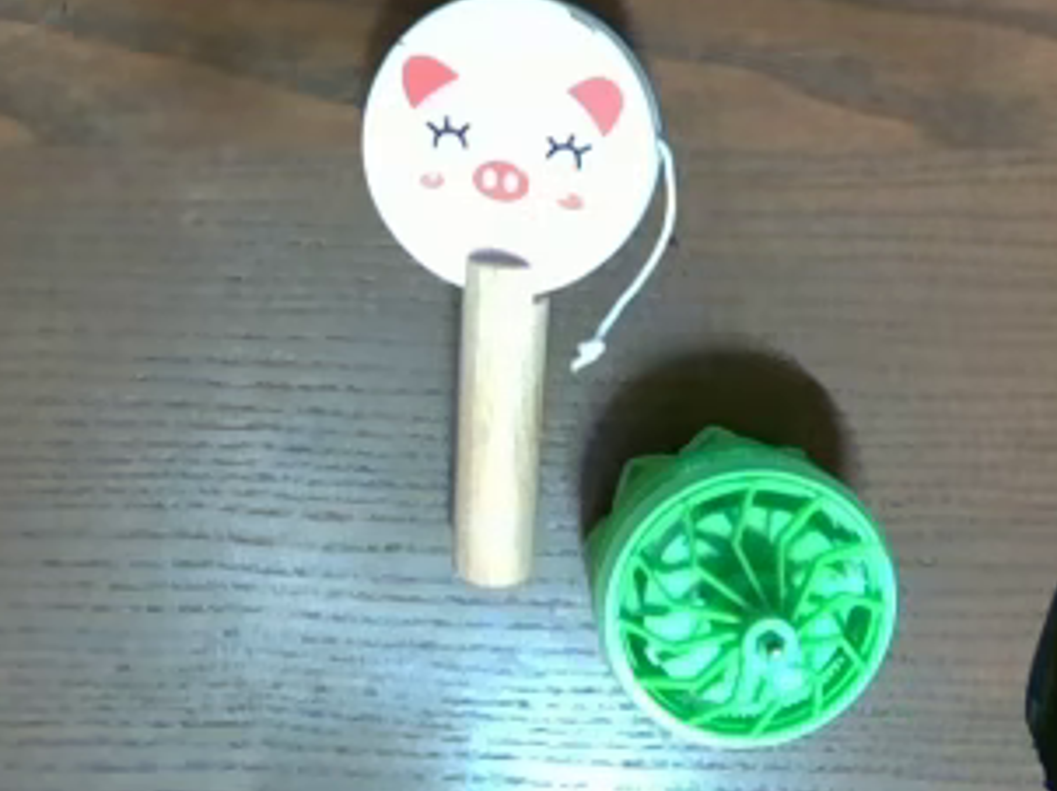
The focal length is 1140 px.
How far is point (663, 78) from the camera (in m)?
0.204
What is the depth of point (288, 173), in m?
0.206
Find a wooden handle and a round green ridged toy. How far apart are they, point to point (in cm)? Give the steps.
Wooden handle: at (509, 320), depth ≈ 19.1 cm
Round green ridged toy: at (740, 565), depth ≈ 19.0 cm
Difference across the image ≈ 5.6 cm
Depth difference = 19.1 − 19.0 = 0.1 cm
Total distance = √(difference across the image² + depth difference²) = √(5.6² + 0.1²) = 5.6 cm
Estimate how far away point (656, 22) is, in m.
0.203
